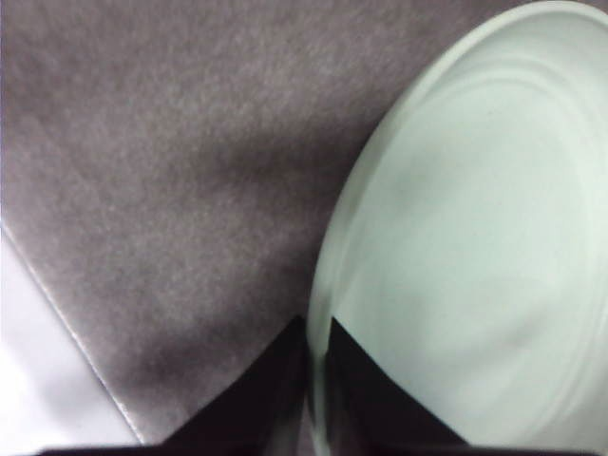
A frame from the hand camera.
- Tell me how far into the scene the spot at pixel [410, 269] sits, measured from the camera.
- It's about 6 inches away.
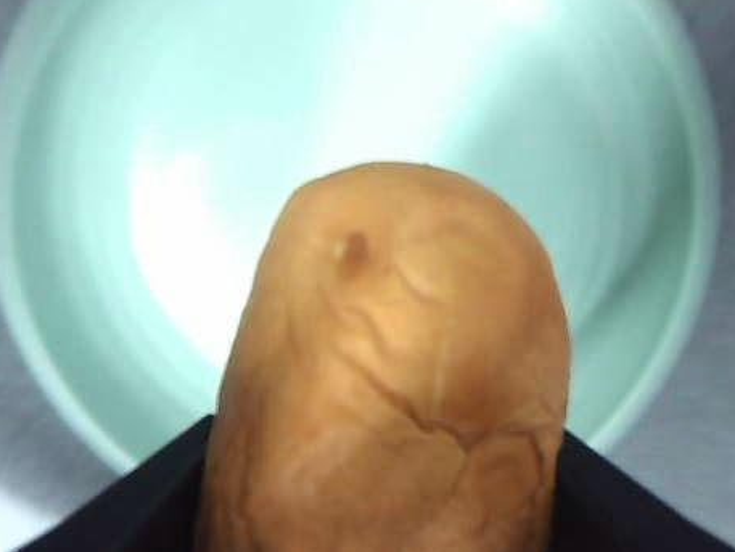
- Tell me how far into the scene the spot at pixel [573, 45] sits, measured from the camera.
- It's about 9 inches away.
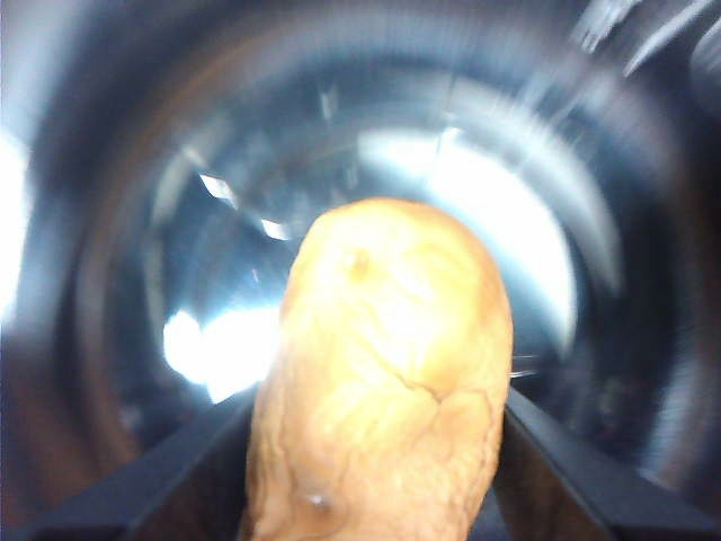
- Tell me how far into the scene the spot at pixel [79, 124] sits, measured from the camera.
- It's about 5 inches away.
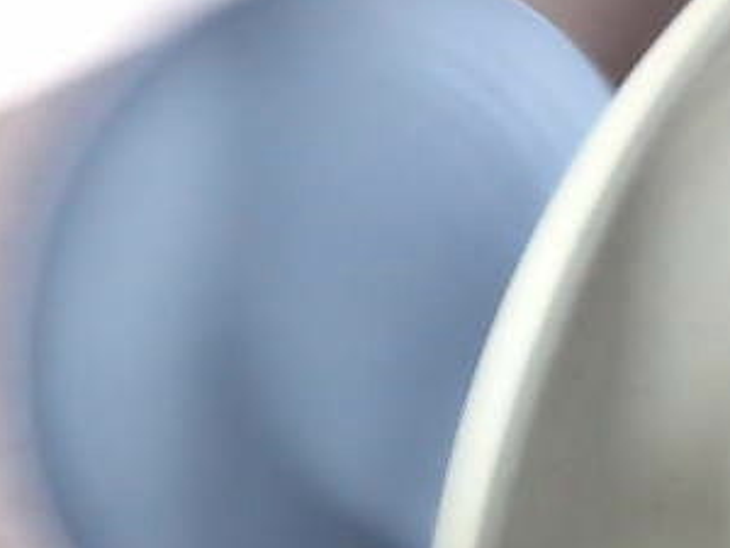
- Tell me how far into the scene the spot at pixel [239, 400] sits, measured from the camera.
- It's about 12 inches away.
